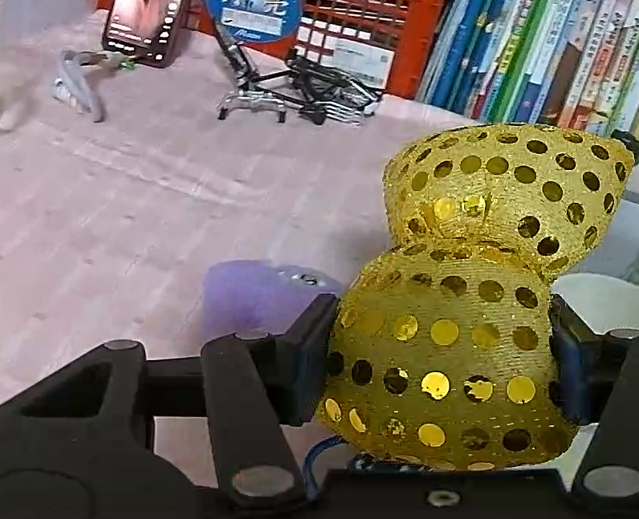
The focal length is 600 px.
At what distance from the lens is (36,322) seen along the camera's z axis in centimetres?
26.5

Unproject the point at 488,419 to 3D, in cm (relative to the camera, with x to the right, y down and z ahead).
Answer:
(3.2, 3.3, 11.4)

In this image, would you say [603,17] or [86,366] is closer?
[86,366]

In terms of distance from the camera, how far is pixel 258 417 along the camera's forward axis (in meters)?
0.081

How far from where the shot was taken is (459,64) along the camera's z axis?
0.582 meters

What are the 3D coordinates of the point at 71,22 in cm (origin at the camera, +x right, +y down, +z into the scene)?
(-27.7, -23.8, 57.1)

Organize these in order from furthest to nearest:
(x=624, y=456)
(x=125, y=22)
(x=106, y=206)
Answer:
(x=125, y=22), (x=106, y=206), (x=624, y=456)

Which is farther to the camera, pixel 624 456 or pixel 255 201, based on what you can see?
pixel 255 201

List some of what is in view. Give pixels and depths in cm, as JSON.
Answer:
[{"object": "gold sequinned bow", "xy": [479, 268], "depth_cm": 12.9}]

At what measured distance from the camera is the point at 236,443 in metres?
0.075

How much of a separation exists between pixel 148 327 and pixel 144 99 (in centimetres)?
26.1

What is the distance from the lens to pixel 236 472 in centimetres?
6.8

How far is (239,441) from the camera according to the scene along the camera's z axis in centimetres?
7.5

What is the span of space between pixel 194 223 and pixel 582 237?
0.841 ft

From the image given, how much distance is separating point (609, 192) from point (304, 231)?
0.243 meters

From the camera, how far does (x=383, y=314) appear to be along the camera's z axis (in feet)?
0.420

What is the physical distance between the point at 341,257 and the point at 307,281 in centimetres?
7.5

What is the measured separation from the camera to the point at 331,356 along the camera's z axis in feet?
0.427
